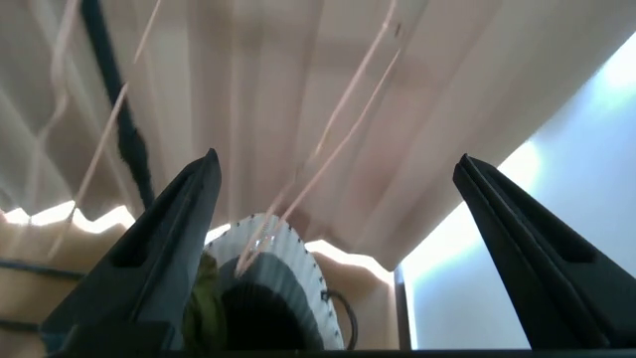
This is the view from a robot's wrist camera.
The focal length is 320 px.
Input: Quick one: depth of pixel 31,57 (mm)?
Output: roughly 597 mm
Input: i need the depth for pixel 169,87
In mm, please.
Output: roughly 677 mm
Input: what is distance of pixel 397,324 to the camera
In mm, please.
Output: roughly 1096 mm
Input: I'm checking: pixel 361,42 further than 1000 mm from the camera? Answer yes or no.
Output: no
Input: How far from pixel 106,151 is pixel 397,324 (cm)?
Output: roughly 104 cm
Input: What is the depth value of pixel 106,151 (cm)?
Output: roughly 84 cm
